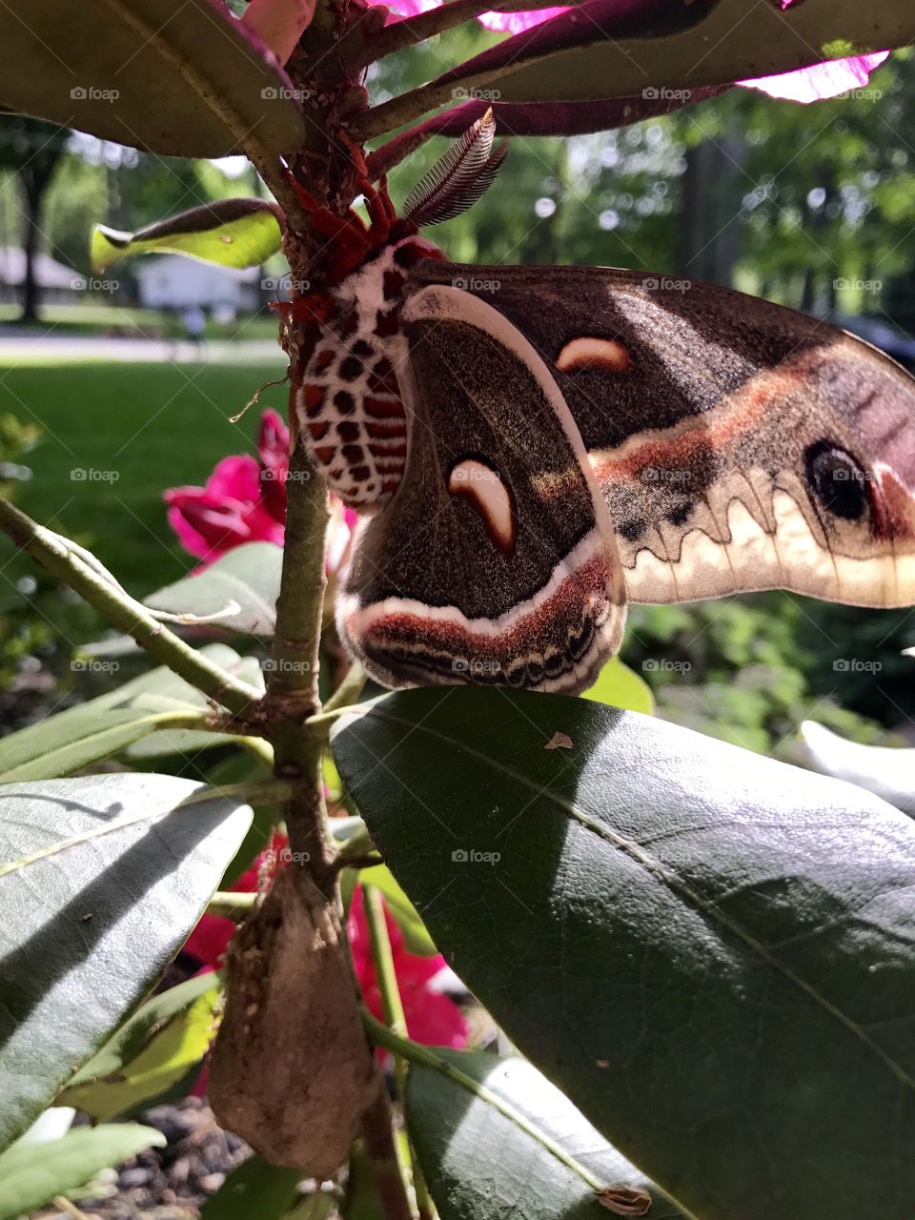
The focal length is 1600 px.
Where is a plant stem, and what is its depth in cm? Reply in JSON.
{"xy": [300, 669], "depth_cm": 26.4}
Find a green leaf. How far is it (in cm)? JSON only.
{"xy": [199, 235], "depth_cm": 29.5}
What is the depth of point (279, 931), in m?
0.265
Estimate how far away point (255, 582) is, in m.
0.345
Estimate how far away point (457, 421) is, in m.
0.277
